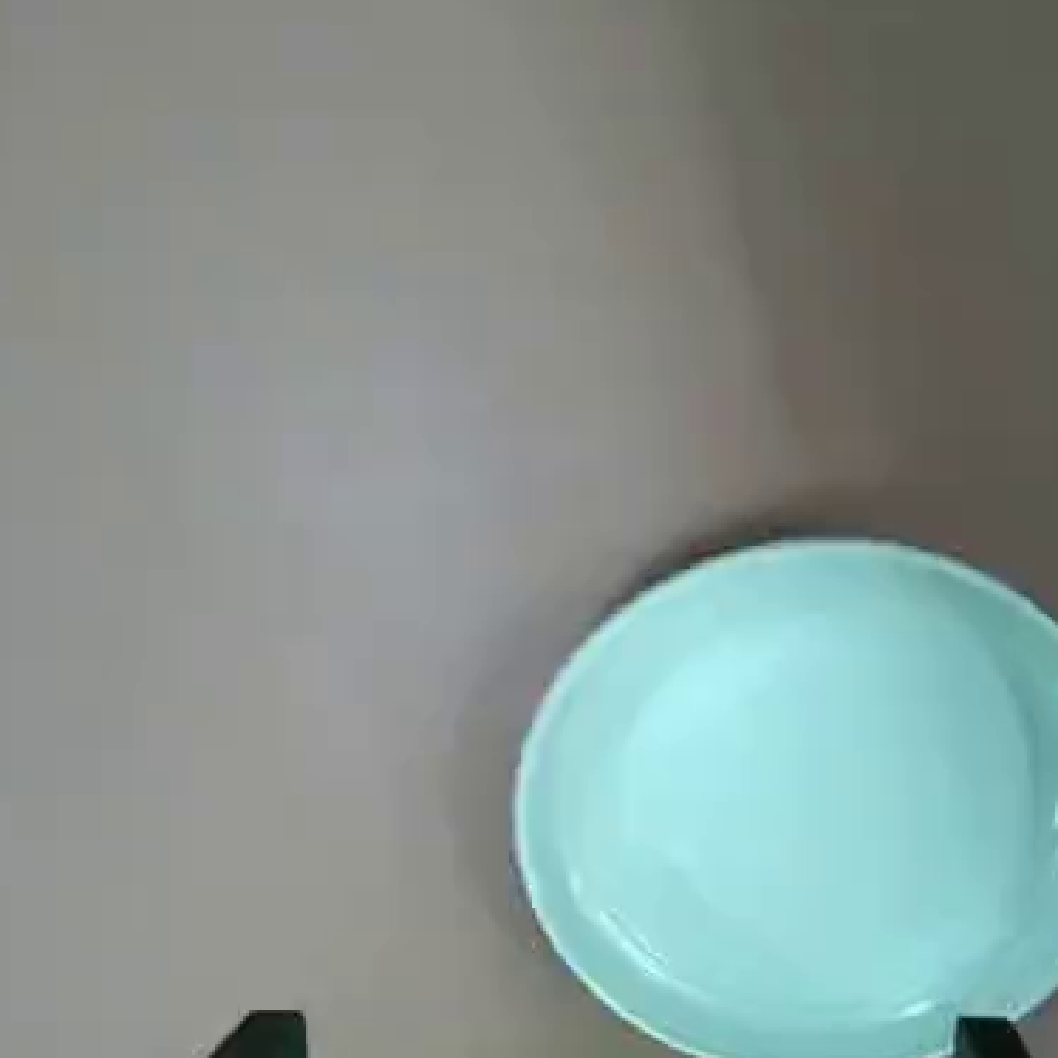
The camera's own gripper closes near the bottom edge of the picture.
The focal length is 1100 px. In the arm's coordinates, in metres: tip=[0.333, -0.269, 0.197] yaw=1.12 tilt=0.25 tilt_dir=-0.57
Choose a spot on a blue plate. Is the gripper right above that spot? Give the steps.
Blue plate: at (824, 787)
Where the gripper would land: (696, 611)
Offset right in the image ≈ 0.041 m
Offset up in the image ≈ -0.061 m
Image right, in the arm's axes = (cos(yaw), sin(yaw)) = (cos(1.12), sin(1.12)) = (0.436, 0.900)
Image up, in the arm's axes = (-sin(yaw), cos(yaw)) = (-0.900, 0.436)
Move = offset right × image right + offset up × image up = 0.041 × (0.436, 0.900) + (-0.061) × (-0.900, 0.436) = (0.073, 0.010) m
Goal = tip + move = (0.333, -0.269) + (0.073, 0.010) = (0.406, -0.259) m
Length of the move = √(0.073² + 0.010²) = 0.074 m
Lined up (within 0.02 m)? 0.074 ≥ 0.02, so no
